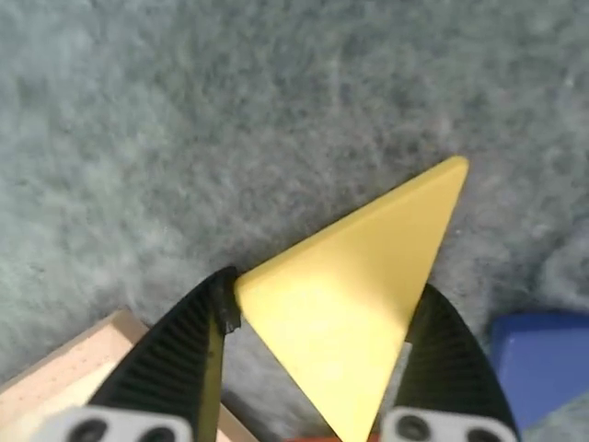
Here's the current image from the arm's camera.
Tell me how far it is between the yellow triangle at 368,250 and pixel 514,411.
approx. 63 millimetres

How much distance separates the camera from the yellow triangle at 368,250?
approx. 104 millimetres

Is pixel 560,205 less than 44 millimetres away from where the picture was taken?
no

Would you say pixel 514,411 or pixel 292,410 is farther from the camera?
pixel 292,410

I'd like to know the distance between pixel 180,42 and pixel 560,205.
approx. 99 millimetres

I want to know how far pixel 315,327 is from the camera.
approx. 116 millimetres

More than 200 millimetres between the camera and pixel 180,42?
no

